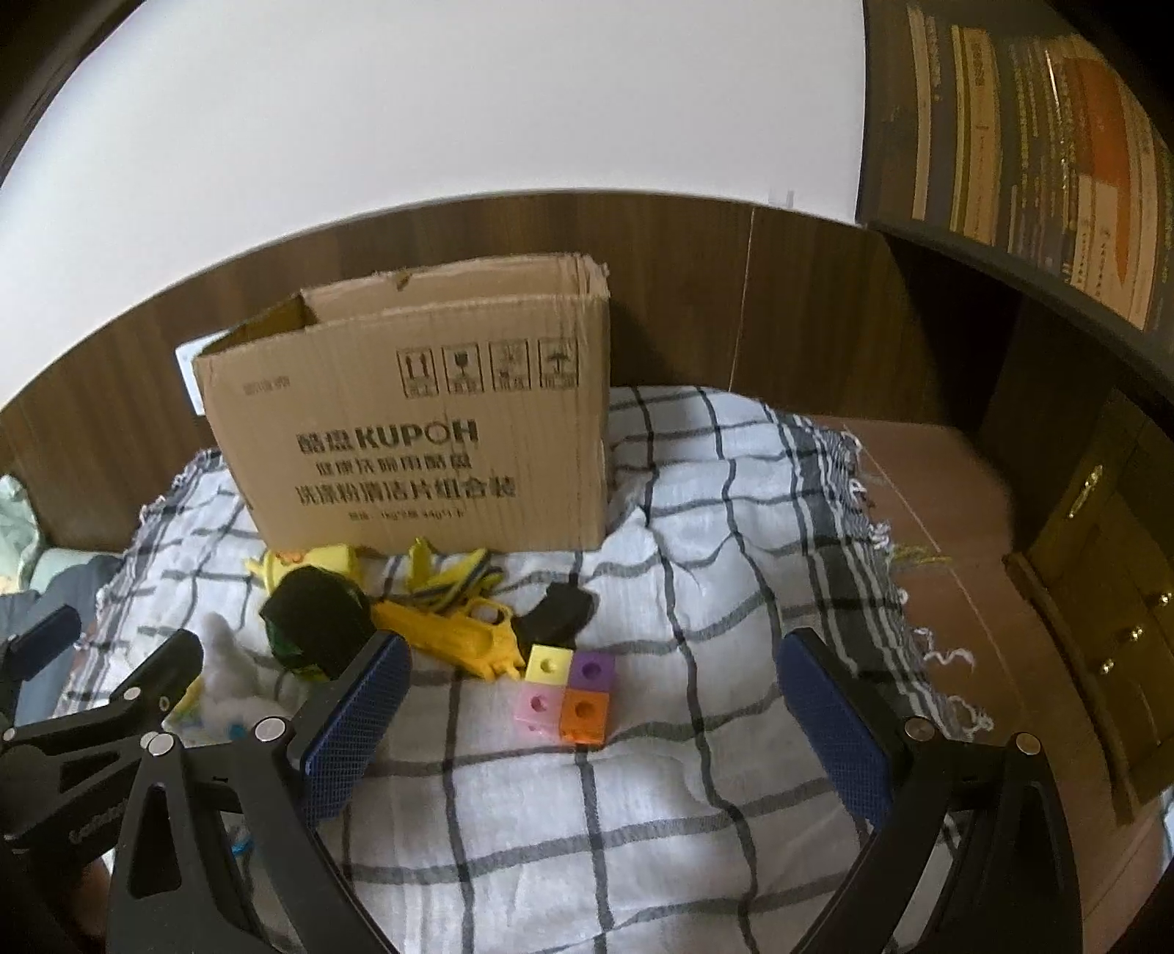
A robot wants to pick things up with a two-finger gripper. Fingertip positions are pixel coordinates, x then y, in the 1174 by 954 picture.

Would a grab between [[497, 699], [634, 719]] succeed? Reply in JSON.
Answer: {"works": true}

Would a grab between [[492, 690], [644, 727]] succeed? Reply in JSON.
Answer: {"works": true}

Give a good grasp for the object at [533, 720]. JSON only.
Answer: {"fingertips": [[502, 688], [633, 704]]}

